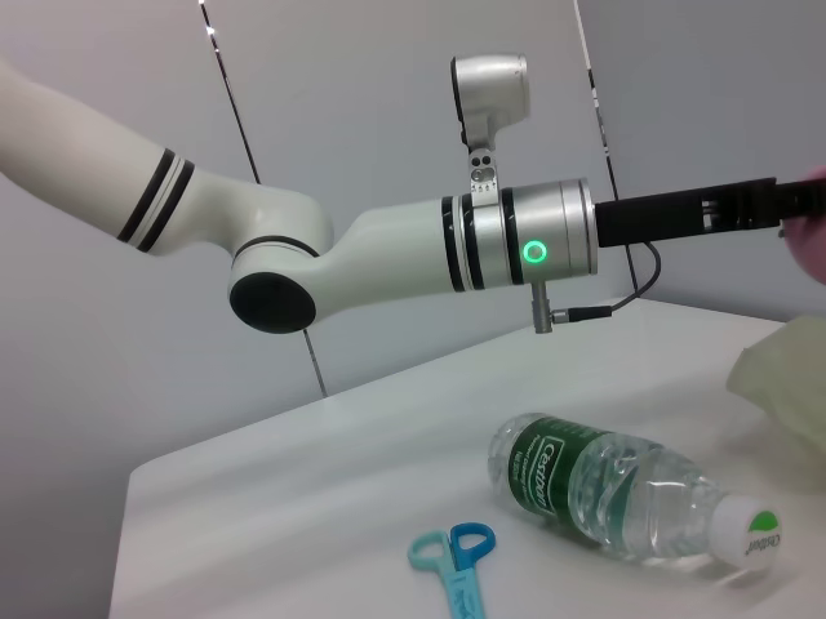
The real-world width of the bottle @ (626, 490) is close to 0.061 meters.
